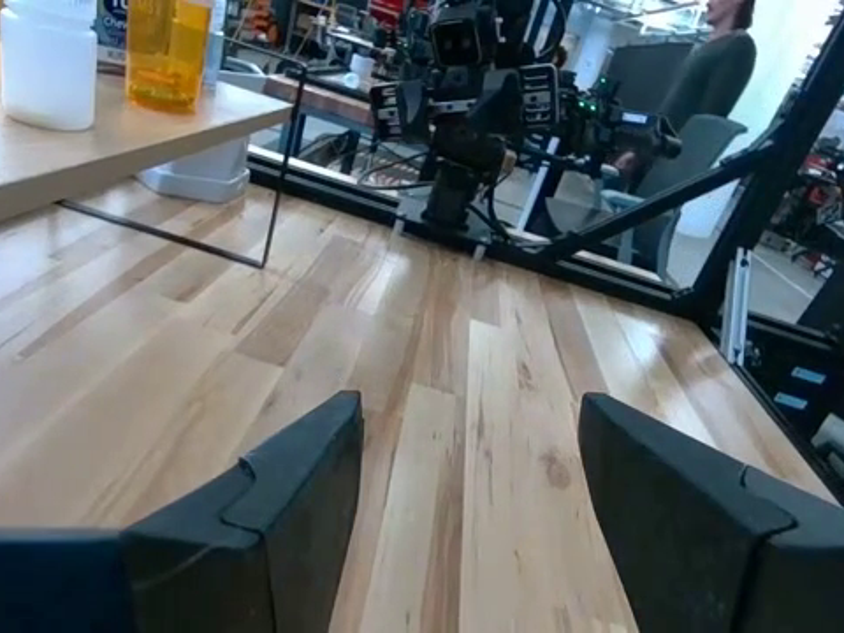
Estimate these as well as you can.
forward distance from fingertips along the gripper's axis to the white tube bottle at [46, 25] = 146 millimetres.
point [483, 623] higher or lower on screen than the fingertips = Lower.
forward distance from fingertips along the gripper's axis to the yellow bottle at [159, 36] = 239 millimetres.
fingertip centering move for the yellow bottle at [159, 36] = Left: 156 millimetres, then up: 96 millimetres.
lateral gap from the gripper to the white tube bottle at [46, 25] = Left: 159 millimetres.
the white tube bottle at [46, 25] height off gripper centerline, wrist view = Up: 89 millimetres.
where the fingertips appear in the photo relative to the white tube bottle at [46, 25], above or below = Below.
